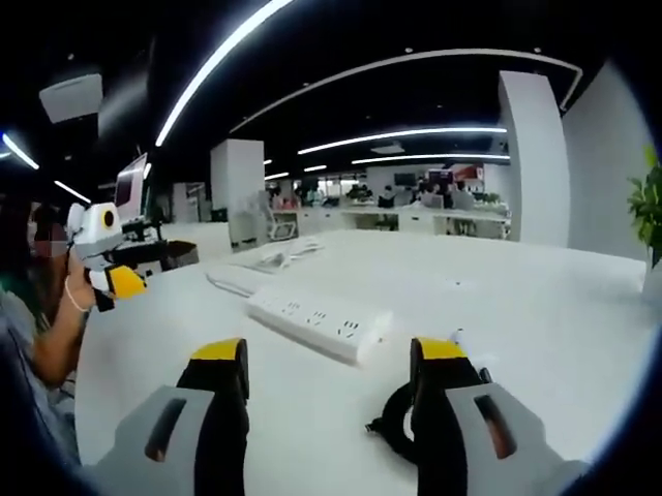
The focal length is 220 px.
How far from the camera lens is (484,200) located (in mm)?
3621

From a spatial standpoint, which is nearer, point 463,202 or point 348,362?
point 348,362

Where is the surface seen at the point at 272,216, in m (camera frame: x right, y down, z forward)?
(-0.910, -0.492, 3.392)

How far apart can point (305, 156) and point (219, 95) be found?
2840 millimetres

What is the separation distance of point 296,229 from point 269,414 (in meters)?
3.267

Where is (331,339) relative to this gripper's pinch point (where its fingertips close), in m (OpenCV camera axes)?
(-0.009, 0.045, 0.096)

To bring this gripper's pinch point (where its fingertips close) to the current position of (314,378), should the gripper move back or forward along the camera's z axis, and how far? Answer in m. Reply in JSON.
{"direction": "forward", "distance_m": 0.059}

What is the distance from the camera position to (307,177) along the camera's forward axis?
17.386 ft

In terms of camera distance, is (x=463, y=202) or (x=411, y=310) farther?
(x=463, y=202)

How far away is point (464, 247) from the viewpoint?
653 mm

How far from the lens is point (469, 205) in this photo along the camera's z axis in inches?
128.30

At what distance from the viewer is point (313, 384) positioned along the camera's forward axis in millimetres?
178

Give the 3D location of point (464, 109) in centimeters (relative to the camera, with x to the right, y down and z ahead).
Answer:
(236.7, -242.4, 270.7)

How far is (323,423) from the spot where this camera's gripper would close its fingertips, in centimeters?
8.7

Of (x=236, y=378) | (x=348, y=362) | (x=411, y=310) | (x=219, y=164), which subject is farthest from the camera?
(x=219, y=164)

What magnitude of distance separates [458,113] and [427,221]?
2.616 m

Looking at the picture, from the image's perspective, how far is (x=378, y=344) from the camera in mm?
235

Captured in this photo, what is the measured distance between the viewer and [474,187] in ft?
13.340

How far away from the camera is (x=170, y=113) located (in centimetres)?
234.6

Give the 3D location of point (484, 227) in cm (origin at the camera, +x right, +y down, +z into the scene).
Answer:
(236.6, -29.7, 272.8)

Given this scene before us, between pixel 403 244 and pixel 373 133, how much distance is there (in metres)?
4.256

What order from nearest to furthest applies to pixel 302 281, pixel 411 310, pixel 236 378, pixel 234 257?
1. pixel 236 378
2. pixel 411 310
3. pixel 302 281
4. pixel 234 257

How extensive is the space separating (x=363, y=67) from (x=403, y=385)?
3.251 meters

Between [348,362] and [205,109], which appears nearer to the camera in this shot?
[348,362]

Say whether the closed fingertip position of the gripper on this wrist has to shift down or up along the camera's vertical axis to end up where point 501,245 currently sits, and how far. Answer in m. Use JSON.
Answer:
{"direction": "up", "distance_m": 0.062}

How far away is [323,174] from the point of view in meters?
5.221

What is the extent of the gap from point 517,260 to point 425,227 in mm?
1845
